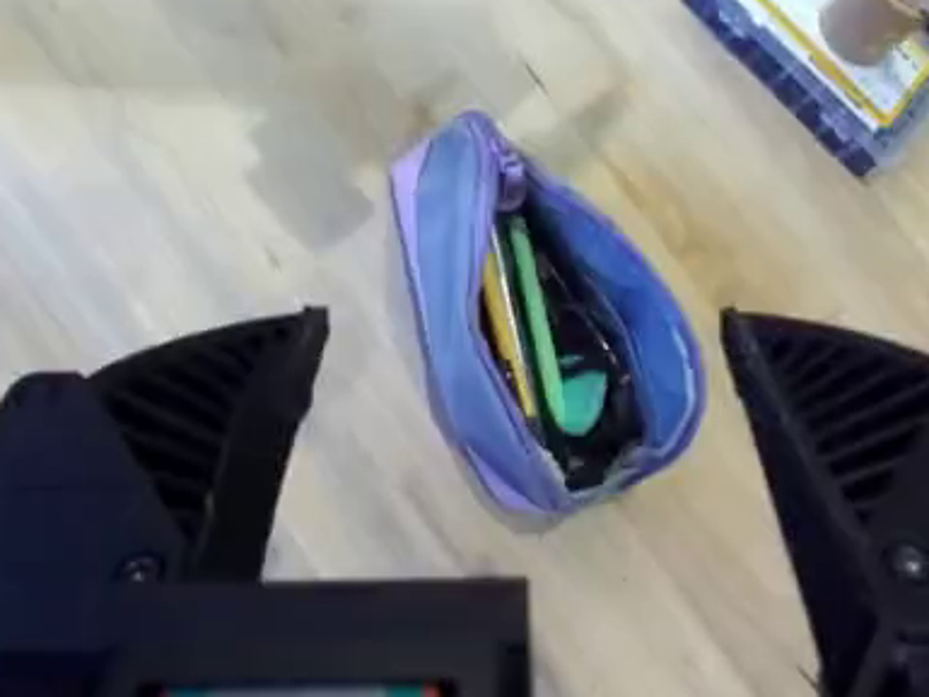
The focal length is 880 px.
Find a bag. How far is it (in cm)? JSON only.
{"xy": [471, 189], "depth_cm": 42.2}
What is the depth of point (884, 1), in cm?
58.9
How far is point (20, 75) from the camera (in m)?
0.46
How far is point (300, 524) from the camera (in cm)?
42.6
